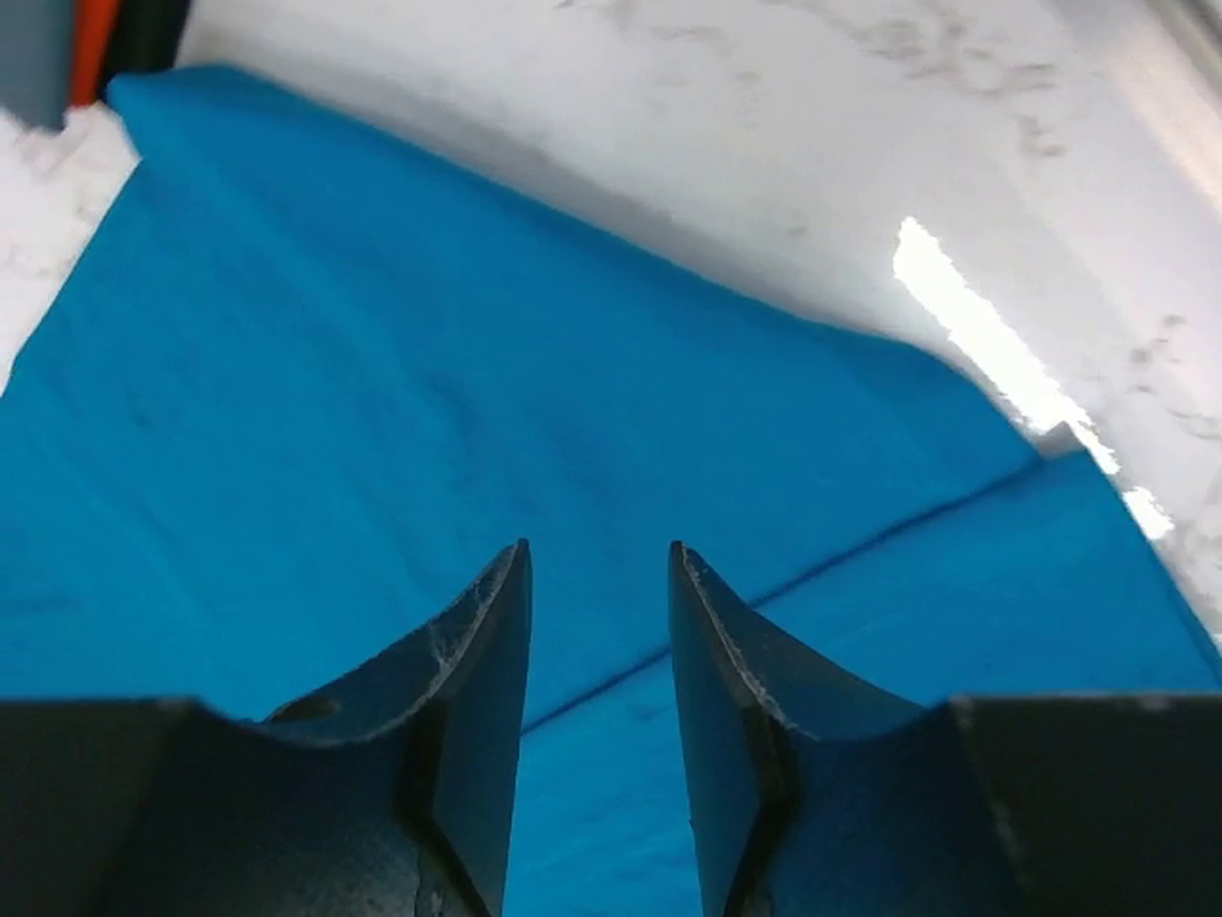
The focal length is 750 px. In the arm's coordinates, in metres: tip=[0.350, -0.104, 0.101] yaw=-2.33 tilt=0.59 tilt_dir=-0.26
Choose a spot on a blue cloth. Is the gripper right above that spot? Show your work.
Blue cloth: at (329, 367)
Where the gripper would land: (687, 432)
Gap right in the picture ~ -0.123 m
Gap up in the picture ~ 0.013 m
Picture right, in the arm's axes = (cos(yaw), sin(yaw)) = (cos(-2.33), sin(-2.33)) = (-0.688, -0.725)
Picture up, in the arm's axes = (-sin(yaw), cos(yaw)) = (0.725, -0.688)
Move = gap right * picture right + gap up * picture up = -0.123 * (-0.688, -0.725) + 0.013 * (0.725, -0.688) = (0.094, 0.080) m
Goal = tip + move = (0.350, -0.104) + (0.094, 0.080) = (0.444, -0.024) m
Length of the move = sqrt(0.094**2 + 0.080**2) = 0.123 m
Lined up (within 0.02 m)? 0.123 >= 0.02, so no
